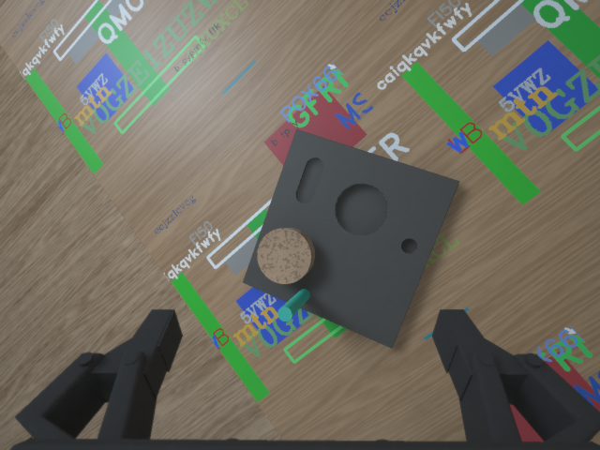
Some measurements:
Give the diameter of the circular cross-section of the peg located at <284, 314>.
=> 1 cm
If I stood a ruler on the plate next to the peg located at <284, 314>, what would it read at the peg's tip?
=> 6 cm
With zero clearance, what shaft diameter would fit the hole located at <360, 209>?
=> 4 cm
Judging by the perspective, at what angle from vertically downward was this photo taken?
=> 13°
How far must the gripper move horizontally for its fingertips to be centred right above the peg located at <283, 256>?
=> 5 cm
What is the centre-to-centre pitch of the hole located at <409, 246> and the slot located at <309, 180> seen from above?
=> 10 cm
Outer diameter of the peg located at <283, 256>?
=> 5 cm
